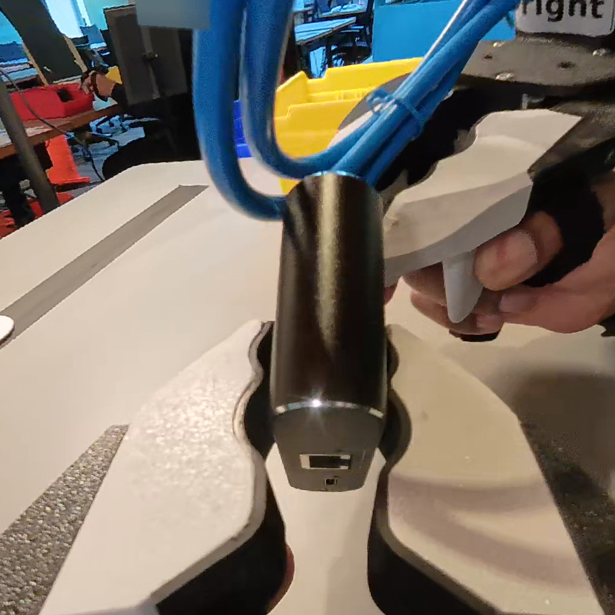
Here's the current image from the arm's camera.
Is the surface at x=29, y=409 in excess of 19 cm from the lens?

yep

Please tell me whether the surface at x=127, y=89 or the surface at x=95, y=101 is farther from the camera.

surface at x=95, y=101

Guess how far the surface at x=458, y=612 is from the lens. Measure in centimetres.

5.9

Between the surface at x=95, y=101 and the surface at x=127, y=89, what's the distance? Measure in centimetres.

58.5

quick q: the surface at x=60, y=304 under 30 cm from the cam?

nope

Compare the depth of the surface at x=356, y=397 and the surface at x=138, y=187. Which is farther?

surface at x=138, y=187

